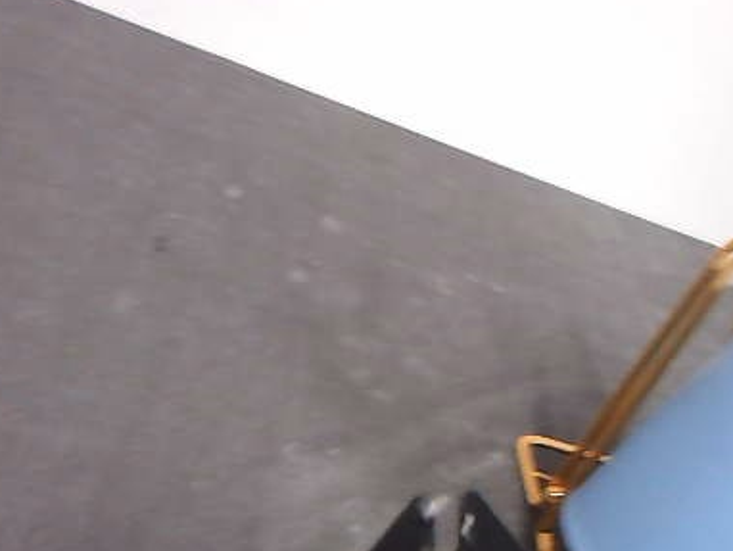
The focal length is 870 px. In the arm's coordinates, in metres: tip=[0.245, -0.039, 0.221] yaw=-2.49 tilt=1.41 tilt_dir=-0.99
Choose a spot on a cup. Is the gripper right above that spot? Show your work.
Cup: pixel (682, 523)
Spot straight below the gripper: below the image
Offset right in the image ≈ 0.143 m
Offset up in the image ≈ 0.158 m
Image right, in the arm's axes = (cos(yaw), sin(yaw)) = (cos(-2.49), sin(-2.49)) = (-0.795, -0.606)
Image up, in the arm's axes = (-sin(yaw), cos(yaw)) = (0.606, -0.795)
Move = offset right · image right + offset up · image up = 0.143 · (-0.795, -0.606) + 0.158 · (0.606, -0.795) = (-0.018, -0.212) m
Target = tip + move = (0.245, -0.039) + (-0.018, -0.212) = (0.227, -0.251) m
Distance to move = √((-0.018)² + (-0.212)²) = 0.213 m
Lined up (within 0.02 m)? 0.213 ≥ 0.02, so no
